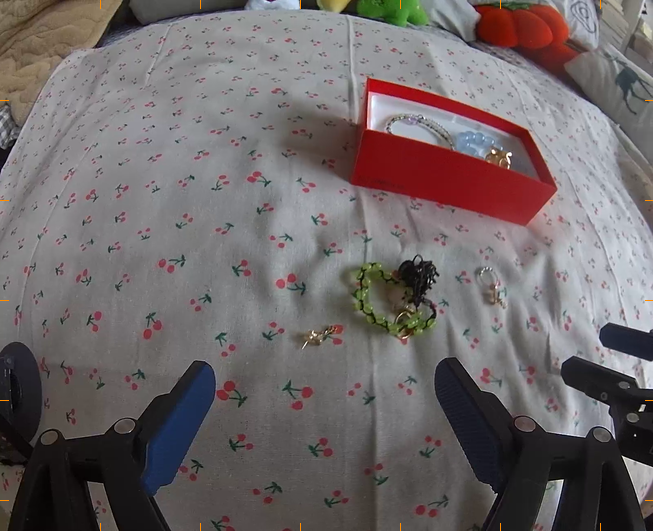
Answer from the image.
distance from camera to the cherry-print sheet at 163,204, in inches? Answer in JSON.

{"estimate_in": 7.9}

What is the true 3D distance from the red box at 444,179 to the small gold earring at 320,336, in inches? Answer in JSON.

{"estimate_in": 6.2}

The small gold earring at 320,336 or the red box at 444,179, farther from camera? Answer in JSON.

{"estimate": "red box"}

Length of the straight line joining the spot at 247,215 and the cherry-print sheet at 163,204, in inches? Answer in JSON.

{"estimate_in": 2.8}

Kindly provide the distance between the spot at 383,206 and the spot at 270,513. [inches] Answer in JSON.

{"estimate_in": 8.7}

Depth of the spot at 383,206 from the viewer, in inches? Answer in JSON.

{"estimate_in": 9.0}

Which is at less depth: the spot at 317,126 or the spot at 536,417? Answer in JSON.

{"estimate": "spot at 536,417"}

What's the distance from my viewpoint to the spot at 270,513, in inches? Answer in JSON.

{"estimate_in": 4.5}

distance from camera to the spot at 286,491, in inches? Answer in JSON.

{"estimate_in": 4.8}

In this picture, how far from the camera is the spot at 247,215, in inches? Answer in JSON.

{"estimate_in": 7.9}

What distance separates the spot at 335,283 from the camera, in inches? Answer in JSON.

{"estimate_in": 7.4}

